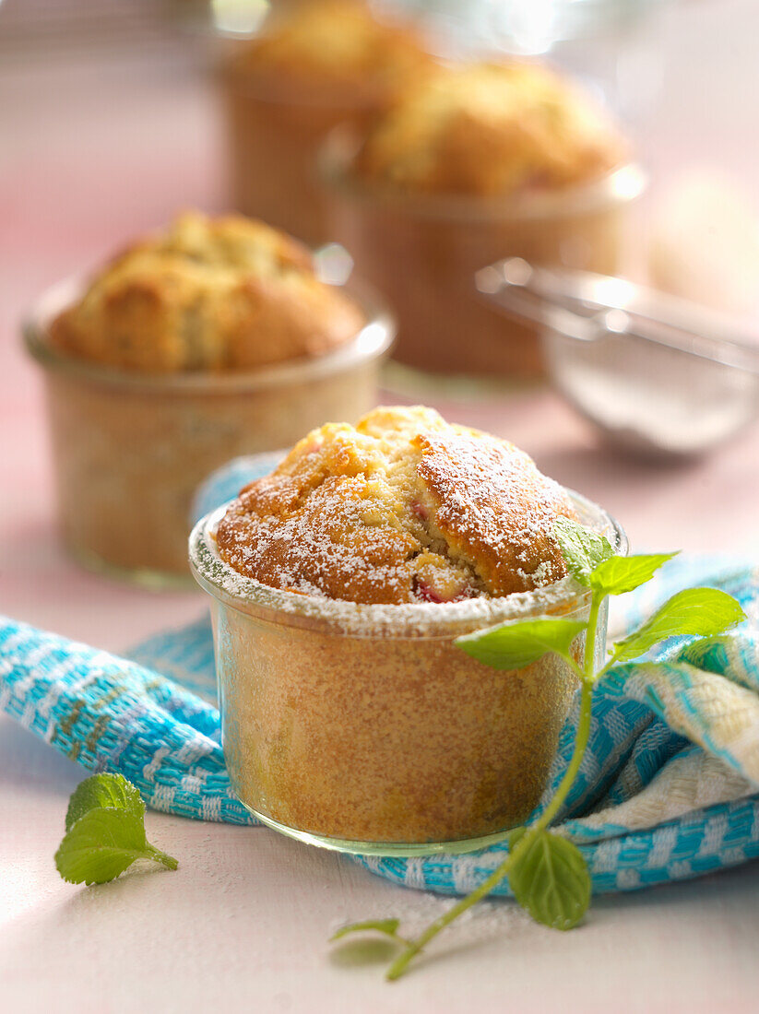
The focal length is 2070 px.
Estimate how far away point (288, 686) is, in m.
0.414
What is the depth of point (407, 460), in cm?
43.8
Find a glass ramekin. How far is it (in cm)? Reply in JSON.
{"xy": [385, 710], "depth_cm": 40.5}
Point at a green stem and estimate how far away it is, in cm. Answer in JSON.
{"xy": [538, 822], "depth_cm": 40.1}
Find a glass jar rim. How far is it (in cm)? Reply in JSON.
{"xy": [385, 615], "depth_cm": 40.1}
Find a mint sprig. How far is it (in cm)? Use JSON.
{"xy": [523, 644], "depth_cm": 39.5}
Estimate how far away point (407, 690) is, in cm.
40.4
